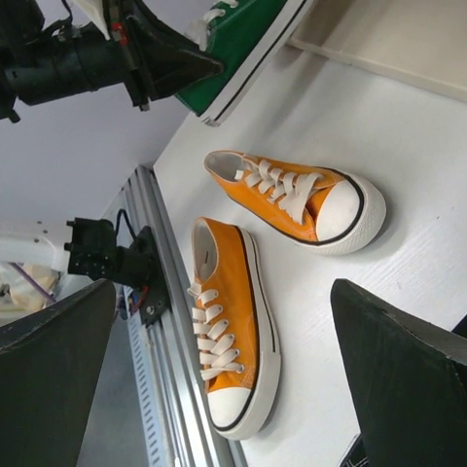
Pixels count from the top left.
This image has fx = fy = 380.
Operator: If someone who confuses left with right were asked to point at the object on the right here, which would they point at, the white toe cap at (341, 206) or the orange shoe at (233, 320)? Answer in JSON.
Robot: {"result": "the orange shoe"}
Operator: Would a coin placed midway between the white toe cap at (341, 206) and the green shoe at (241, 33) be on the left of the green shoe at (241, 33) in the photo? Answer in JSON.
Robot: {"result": "no"}
